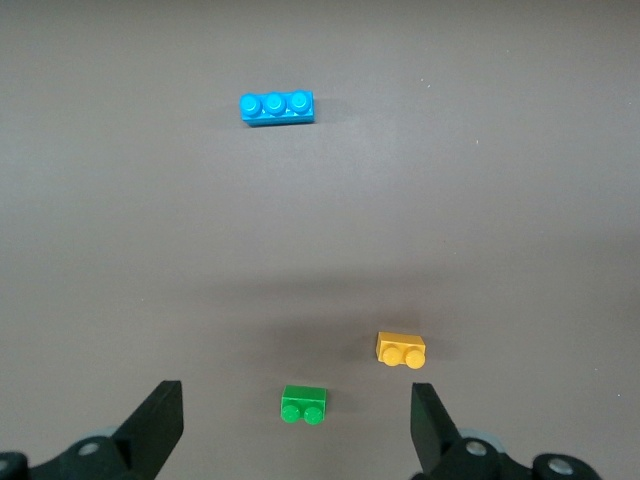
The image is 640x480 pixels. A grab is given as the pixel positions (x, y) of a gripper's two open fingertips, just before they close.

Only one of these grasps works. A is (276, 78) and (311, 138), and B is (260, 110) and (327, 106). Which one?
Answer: A

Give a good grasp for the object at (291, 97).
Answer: [[277, 89], [279, 129]]

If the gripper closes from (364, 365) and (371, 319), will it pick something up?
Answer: No

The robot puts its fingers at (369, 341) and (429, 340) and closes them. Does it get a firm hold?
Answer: Yes

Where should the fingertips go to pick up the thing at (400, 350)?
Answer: [[370, 350], [428, 346]]

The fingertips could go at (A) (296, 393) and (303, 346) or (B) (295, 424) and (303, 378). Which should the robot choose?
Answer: B

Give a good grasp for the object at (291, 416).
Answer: [[296, 425], [308, 378]]

